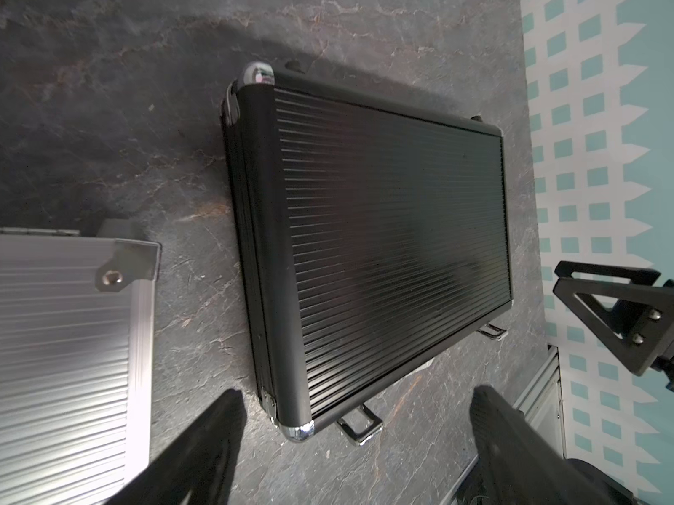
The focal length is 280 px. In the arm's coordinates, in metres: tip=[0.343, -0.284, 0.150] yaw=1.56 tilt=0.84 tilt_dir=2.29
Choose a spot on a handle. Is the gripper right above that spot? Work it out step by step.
Handle: at (359, 439)
Going straight down, the gripper lands at: (234, 329)
Offset right in the picture ≈ 0.059 m
Offset up in the picture ≈ -0.063 m
Picture right, in the arm's axes = (cos(yaw), sin(yaw)) = (cos(1.56), sin(1.56)) = (0.011, 1.000)
Picture up, in the arm's axes = (-sin(yaw), cos(yaw)) = (-1.000, 0.011)
Move = offset right × picture right + offset up × picture up = 0.059 × (0.011, 1.000) + (-0.063) × (-1.000, 0.011) = (0.064, 0.058) m
Goal = tip + move = (0.343, -0.284) + (0.064, 0.058) = (0.407, -0.226) m
Distance to move = √(0.064² + 0.058²) = 0.086 m
Lined up (within 0.02 m)? 0.086 ≥ 0.02, so no
